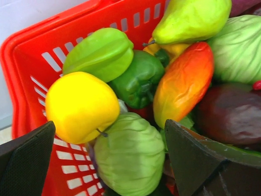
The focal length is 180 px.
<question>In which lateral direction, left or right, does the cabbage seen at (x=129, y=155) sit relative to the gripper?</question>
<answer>right</answer>
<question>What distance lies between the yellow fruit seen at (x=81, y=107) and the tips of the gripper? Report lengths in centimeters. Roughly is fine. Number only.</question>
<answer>4</answer>
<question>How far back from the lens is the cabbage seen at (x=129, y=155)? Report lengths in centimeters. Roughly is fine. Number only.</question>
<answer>18</answer>
